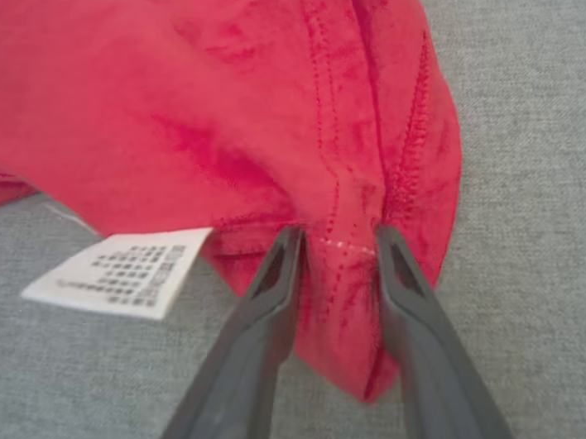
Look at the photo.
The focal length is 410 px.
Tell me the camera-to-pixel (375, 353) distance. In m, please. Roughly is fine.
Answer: around 0.10 metres
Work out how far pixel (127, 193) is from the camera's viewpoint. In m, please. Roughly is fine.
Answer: around 0.14 metres
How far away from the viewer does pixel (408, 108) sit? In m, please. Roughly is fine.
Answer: around 0.13 metres
